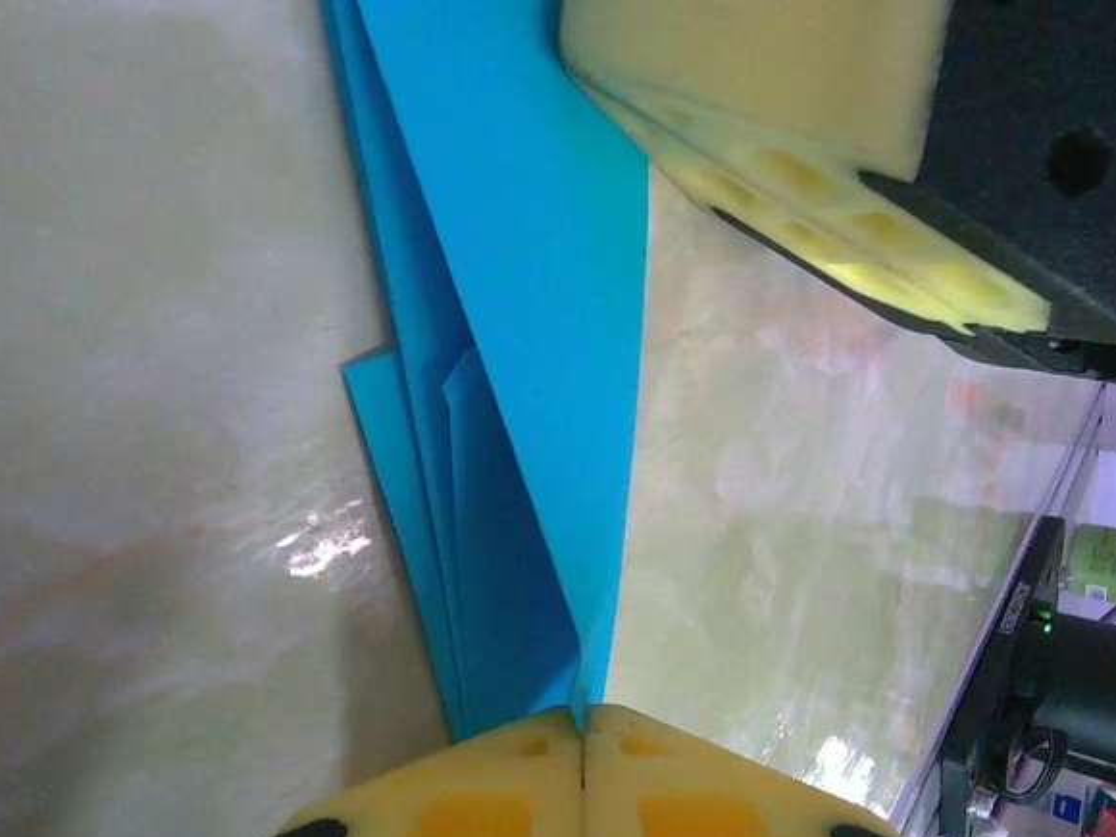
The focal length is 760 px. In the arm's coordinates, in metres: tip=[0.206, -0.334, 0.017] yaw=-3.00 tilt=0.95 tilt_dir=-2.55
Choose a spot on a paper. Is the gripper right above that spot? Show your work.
Paper: at (518, 385)
Where the gripper would land: (584, 697)
Error right in the image: about -0.011 m
Error up in the image: about 0.040 m
Image right, in the arm's axes = (cos(yaw), sin(yaw)) = (cos(-3.00), sin(-3.00)) = (-0.990, -0.141)
Image up, in the arm's axes = (-sin(yaw), cos(yaw)) = (0.141, -0.990)
Move = error right * image right + error up * image up = -0.011 * (-0.990, -0.141) + 0.040 * (0.141, -0.990) = (0.017, -0.038) m
Target = tip + move = (0.206, -0.334) + (0.017, -0.038) = (0.223, -0.372) m
Distance to move = sqrt(0.017^2 + (-0.038)^2) = 0.042 m
Lined up (within 0.02 m)? 0.042 >= 0.02, so no
